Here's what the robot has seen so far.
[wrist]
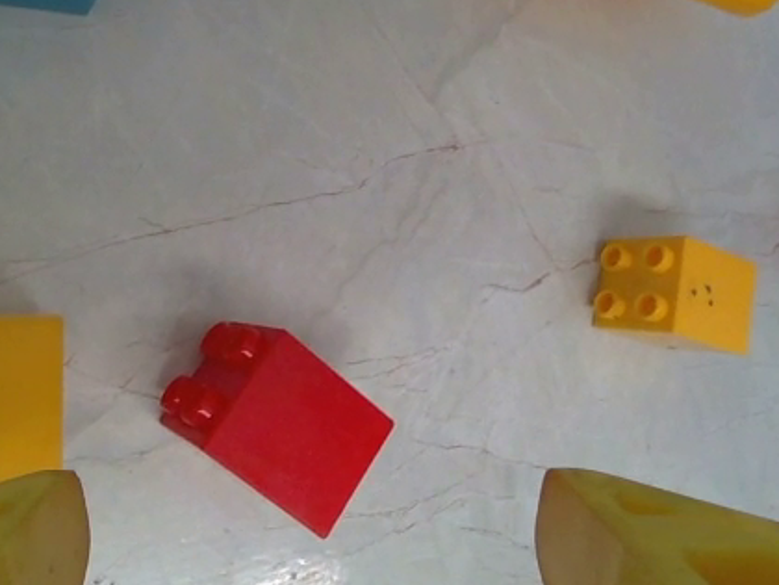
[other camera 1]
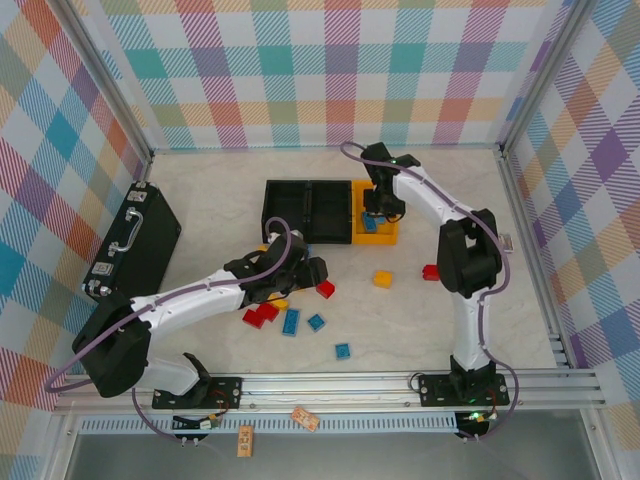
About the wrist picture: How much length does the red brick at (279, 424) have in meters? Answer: 0.049 m or so.
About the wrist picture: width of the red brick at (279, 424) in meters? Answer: 0.031 m, roughly.
